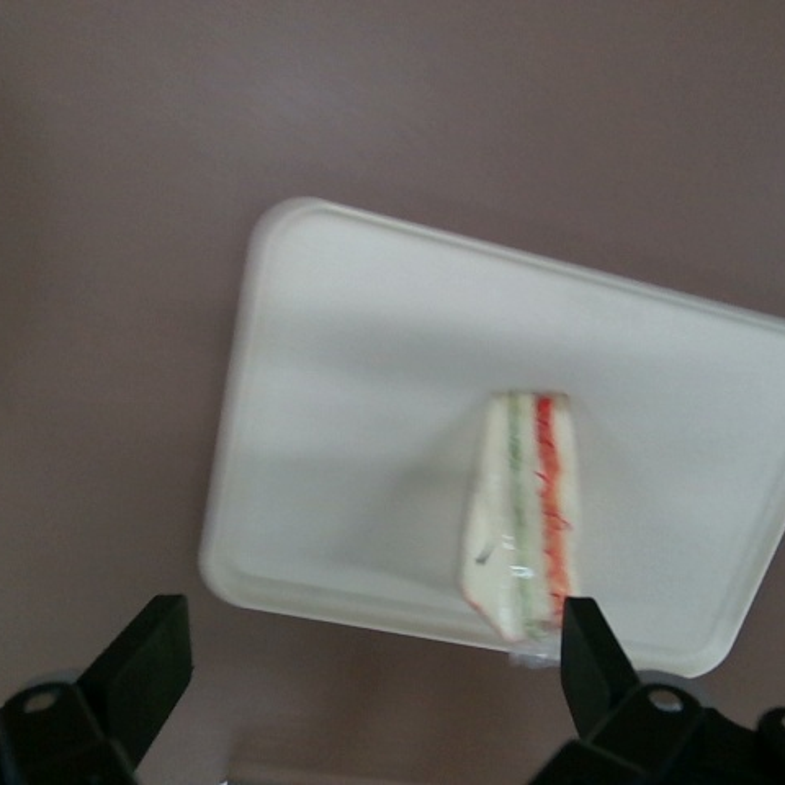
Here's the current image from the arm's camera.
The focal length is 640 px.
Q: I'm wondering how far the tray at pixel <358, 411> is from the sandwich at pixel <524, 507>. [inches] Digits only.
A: 4.6
